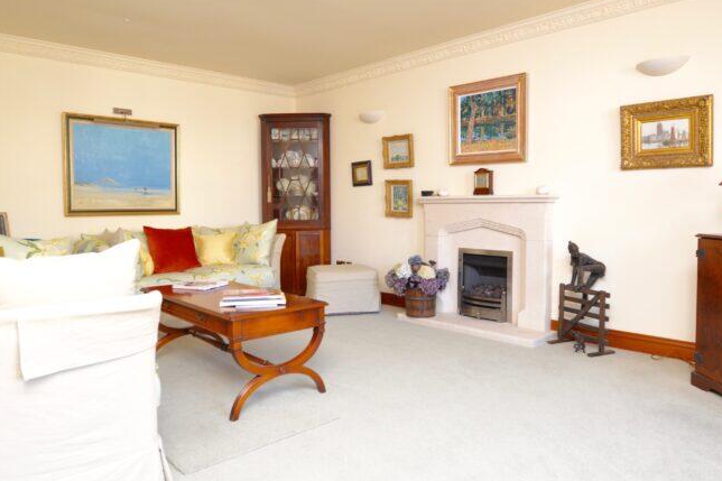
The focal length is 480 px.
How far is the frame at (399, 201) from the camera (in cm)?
480.2
